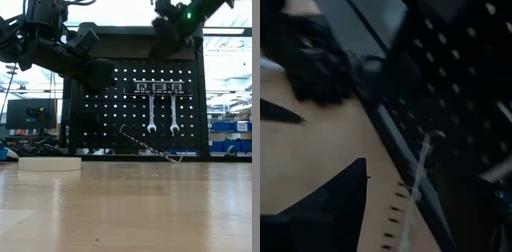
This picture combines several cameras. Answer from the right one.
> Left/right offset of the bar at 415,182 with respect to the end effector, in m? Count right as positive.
0.054
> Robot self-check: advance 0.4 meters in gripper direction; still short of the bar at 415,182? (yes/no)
no
